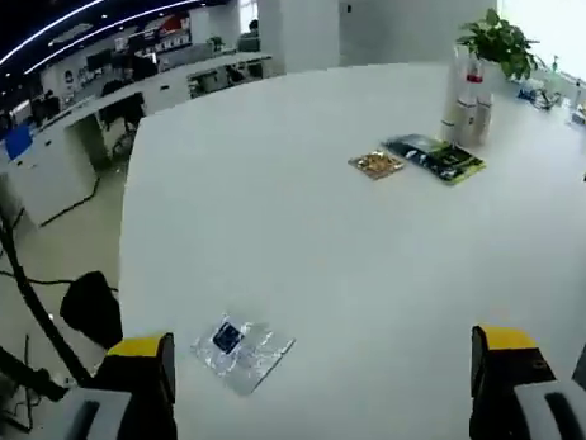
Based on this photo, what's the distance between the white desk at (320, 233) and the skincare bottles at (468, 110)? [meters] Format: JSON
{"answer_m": 0.338}
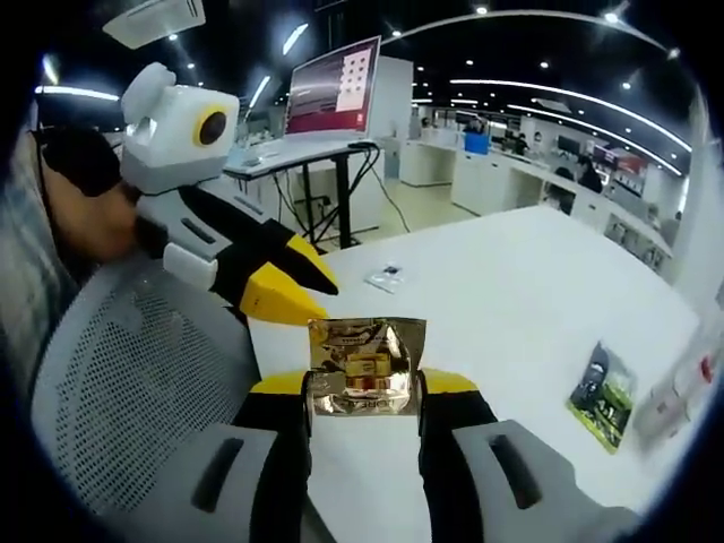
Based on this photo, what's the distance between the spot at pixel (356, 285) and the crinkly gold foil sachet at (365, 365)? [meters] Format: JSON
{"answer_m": 0.241}
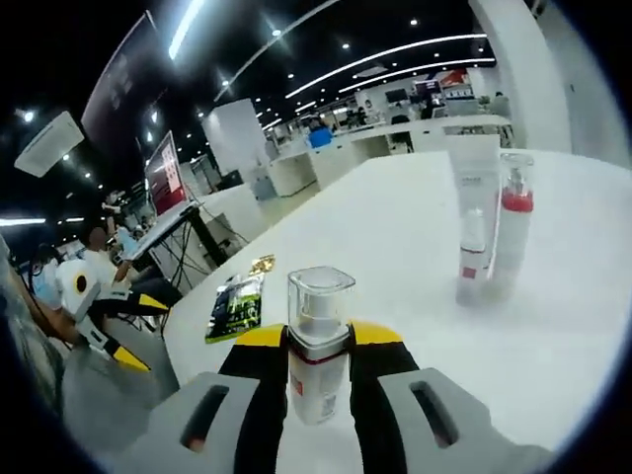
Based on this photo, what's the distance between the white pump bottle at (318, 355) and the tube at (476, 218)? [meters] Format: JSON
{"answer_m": 0.180}
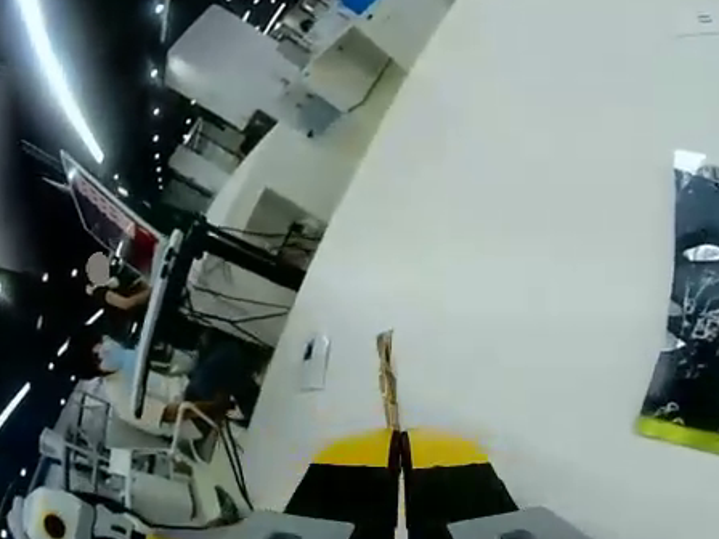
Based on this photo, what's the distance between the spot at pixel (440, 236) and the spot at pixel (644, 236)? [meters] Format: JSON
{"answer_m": 0.168}
